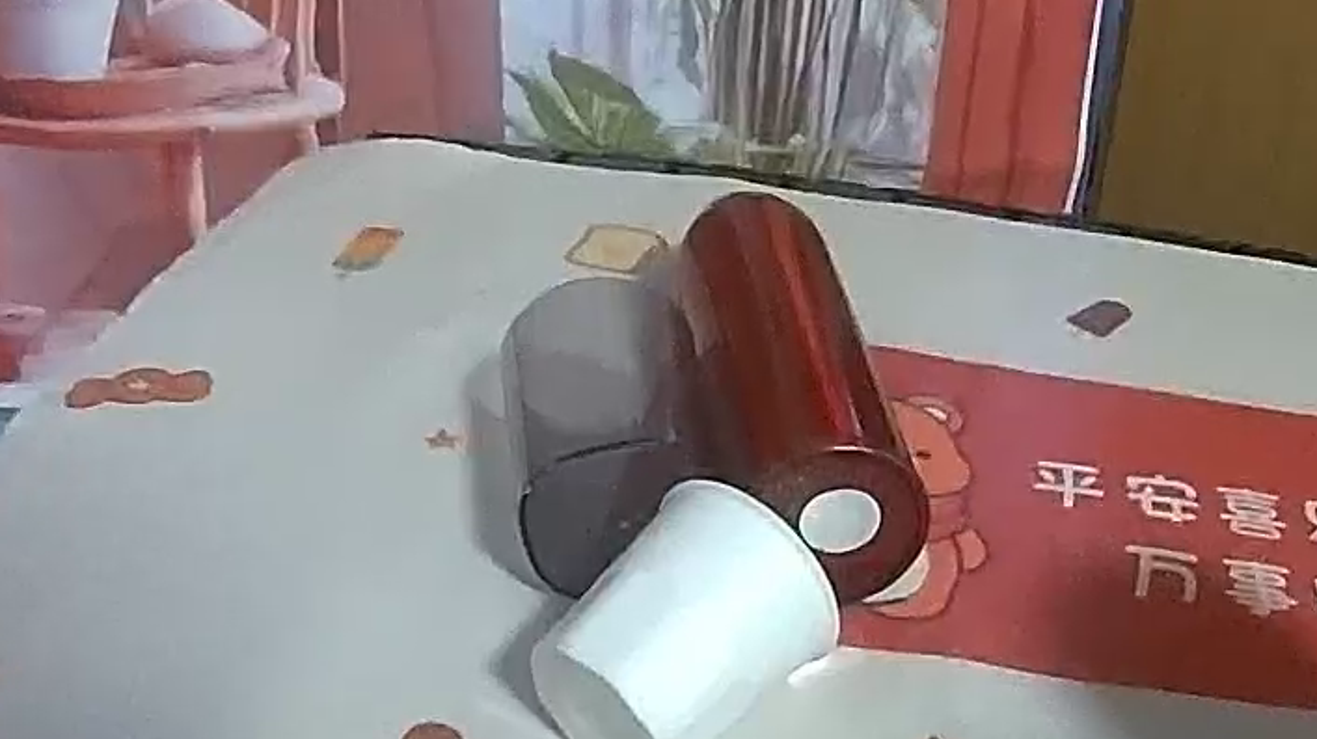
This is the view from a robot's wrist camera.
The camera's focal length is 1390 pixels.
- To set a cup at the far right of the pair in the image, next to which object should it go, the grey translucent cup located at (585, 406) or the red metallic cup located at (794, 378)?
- The red metallic cup.
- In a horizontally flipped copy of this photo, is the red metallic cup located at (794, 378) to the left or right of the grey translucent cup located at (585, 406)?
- Left.
